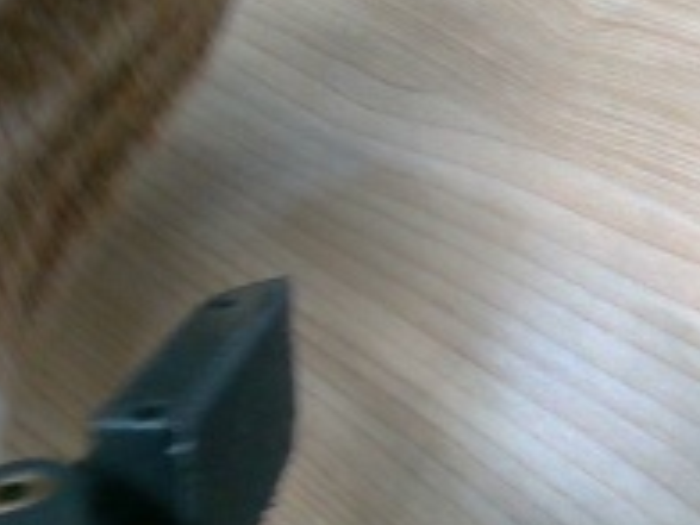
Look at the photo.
Say which is more distant from the camera: the spot at (698, 223) or the spot at (451, 87). Between the spot at (698, 223) and the spot at (451, 87), the one lying at greater depth is the spot at (451, 87).
Estimate depth: the spot at (480, 158). From the viewpoint of this photo, the spot at (480, 158) is 180 millimetres away.
The spot at (308, 66) is how far from the camera? From the viewpoint of this photo, the spot at (308, 66) is 213 millimetres away.
Is the spot at (541, 366) less than 70 millimetres out from the lens? (Y/N) N
I need to know which of the spot at (298, 101) and the spot at (226, 416) is farther from the camera. Of the spot at (298, 101) and the spot at (226, 416), the one farther from the camera is the spot at (298, 101).
What's the length of the vector from the spot at (226, 416) to the spot at (480, 158)? A straight line from the spot at (226, 416) to the spot at (480, 158) would be 118 millimetres long.
